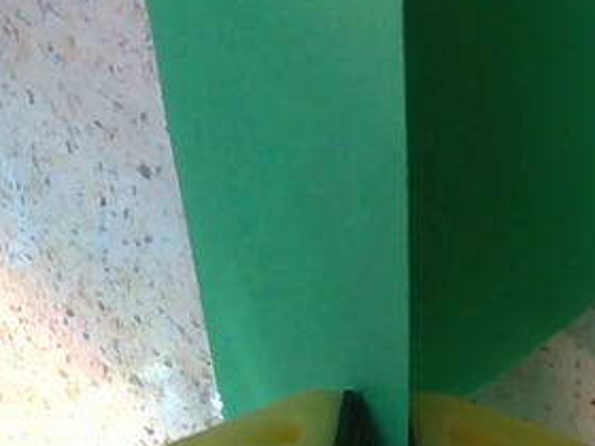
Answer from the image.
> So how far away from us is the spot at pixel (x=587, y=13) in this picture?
approximately 7.5 centimeters
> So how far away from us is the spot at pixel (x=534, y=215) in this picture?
approximately 8.1 centimeters
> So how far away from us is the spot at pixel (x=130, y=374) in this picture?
approximately 21.0 centimeters
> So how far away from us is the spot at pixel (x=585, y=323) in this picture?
approximately 10.2 centimeters
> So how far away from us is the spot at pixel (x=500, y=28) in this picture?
approximately 7.0 centimeters
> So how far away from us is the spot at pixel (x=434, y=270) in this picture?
approximately 7.7 centimeters
